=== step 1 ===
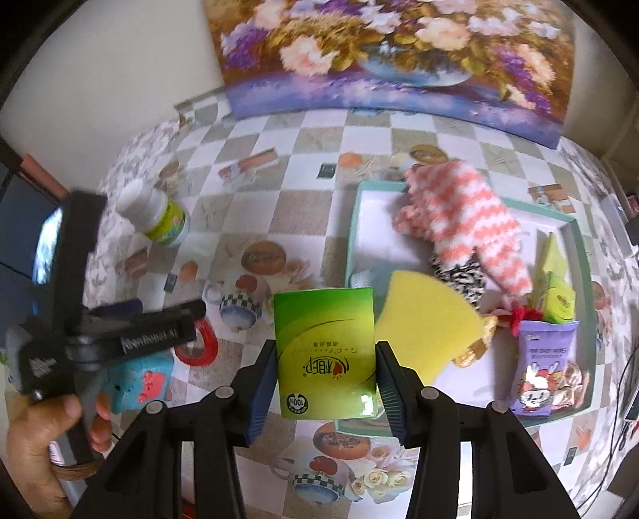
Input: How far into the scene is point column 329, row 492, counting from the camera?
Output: 17.3 cm
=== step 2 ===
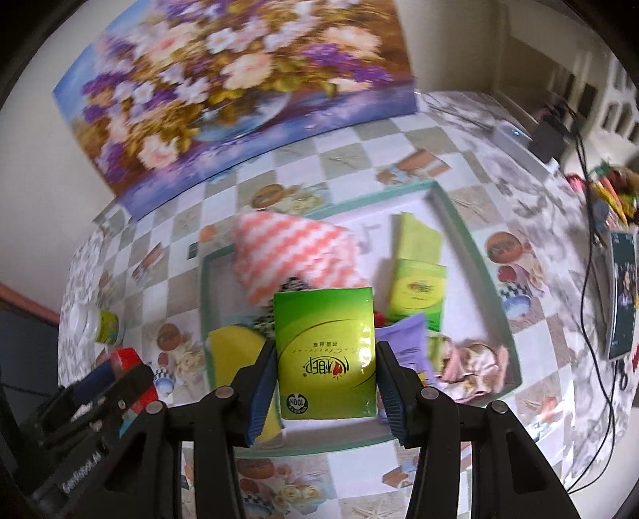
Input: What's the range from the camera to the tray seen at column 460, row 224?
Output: 22.0 cm
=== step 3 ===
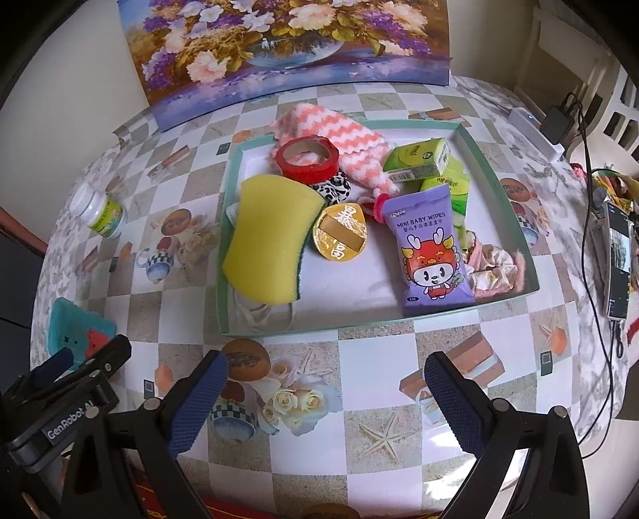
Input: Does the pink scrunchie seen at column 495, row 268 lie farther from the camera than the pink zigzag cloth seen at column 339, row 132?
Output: no
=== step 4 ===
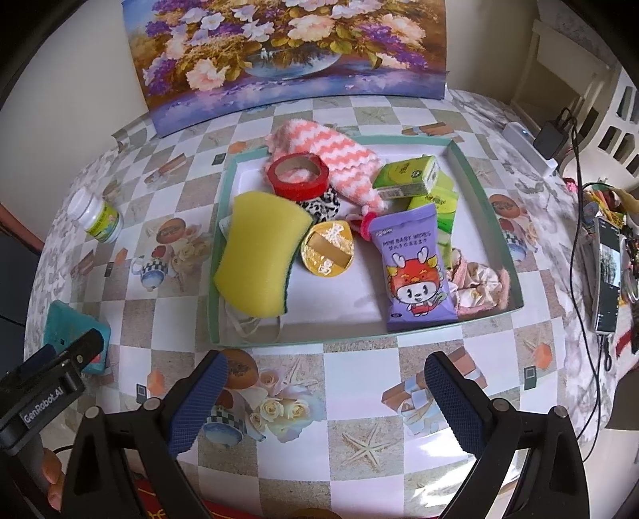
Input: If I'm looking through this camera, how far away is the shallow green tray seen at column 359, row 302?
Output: 22.0 cm
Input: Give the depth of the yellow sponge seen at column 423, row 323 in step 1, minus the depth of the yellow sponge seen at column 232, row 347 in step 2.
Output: -3.4 cm
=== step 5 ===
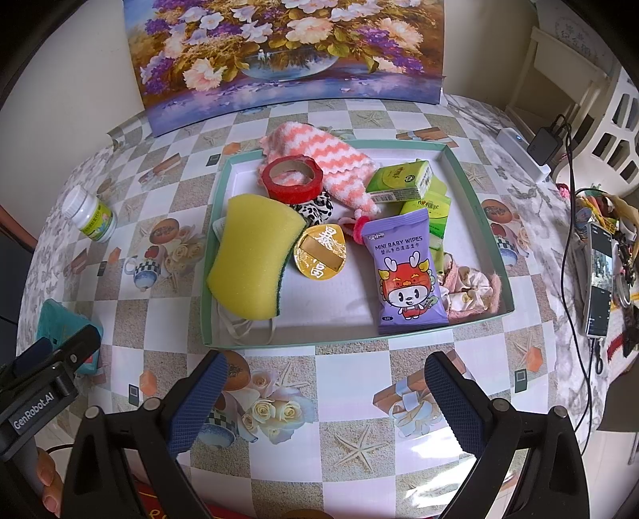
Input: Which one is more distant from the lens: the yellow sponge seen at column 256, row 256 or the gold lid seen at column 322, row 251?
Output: the gold lid
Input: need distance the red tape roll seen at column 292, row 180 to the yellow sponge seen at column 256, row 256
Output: 8.8 cm
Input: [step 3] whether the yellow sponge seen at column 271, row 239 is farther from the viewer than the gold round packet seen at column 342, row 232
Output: no
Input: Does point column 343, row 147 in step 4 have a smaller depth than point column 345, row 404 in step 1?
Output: no
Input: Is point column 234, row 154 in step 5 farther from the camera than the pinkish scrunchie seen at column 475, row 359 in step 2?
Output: yes
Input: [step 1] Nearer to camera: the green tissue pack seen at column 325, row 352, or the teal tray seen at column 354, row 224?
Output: the green tissue pack
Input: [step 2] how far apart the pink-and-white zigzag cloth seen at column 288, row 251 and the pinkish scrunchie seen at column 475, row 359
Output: 19.4 cm
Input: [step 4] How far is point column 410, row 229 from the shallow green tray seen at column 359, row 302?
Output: 7.9 cm
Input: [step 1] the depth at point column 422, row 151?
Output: 26.8 cm
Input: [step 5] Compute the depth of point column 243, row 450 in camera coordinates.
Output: 18.0 cm
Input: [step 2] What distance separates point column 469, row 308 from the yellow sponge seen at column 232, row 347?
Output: 22.1 cm
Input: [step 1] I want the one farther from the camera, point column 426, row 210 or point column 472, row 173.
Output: point column 426, row 210
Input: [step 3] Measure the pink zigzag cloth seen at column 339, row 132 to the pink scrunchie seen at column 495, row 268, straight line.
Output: 20.0 cm
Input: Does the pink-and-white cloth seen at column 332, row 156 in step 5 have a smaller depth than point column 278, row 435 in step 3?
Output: no
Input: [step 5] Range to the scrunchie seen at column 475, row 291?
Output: 19.1 cm
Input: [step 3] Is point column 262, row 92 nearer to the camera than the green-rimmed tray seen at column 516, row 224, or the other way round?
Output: the green-rimmed tray seen at column 516, row 224
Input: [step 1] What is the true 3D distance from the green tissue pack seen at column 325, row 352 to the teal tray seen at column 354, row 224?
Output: 14.4 cm
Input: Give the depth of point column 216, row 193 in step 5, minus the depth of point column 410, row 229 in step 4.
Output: 5.5 cm
